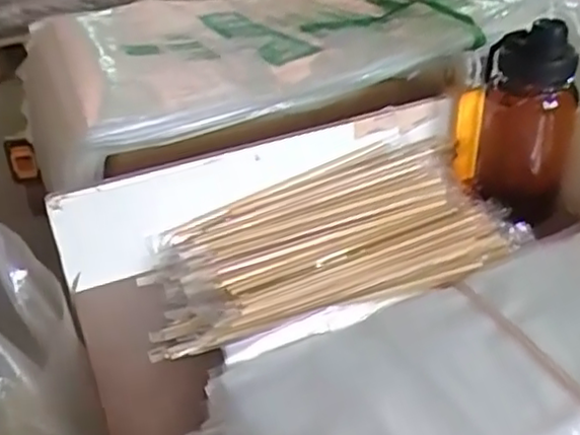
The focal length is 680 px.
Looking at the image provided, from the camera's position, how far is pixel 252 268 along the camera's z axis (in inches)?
23.97

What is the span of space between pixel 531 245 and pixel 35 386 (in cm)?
46.0

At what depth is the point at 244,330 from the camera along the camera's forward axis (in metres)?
0.544

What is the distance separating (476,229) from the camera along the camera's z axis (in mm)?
656

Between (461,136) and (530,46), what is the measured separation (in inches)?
5.43

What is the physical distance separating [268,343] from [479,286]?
7.30 inches

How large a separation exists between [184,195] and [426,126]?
0.906 feet

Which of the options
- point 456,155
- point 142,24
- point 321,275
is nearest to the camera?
point 321,275

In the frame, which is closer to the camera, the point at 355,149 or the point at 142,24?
the point at 355,149

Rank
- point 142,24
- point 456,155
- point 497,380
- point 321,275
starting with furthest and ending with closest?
1. point 142,24
2. point 456,155
3. point 321,275
4. point 497,380

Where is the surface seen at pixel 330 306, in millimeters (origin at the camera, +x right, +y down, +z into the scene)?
(33, 73, 562)

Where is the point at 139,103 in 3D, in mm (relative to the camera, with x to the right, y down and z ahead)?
(-156, -118, 690)

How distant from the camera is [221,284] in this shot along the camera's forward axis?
599 millimetres

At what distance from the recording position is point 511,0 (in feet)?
2.537

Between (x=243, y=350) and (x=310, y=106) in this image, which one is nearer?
(x=243, y=350)

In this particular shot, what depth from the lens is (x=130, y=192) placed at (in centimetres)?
62.4

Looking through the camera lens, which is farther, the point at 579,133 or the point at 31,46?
the point at 31,46

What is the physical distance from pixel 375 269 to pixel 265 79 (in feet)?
0.784

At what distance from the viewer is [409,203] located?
67.9cm

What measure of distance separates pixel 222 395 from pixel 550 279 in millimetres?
292

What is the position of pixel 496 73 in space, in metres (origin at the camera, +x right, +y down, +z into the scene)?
(0.206, -0.144, 0.688)

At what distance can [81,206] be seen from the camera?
61.3 centimetres

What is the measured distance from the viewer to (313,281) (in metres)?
0.596
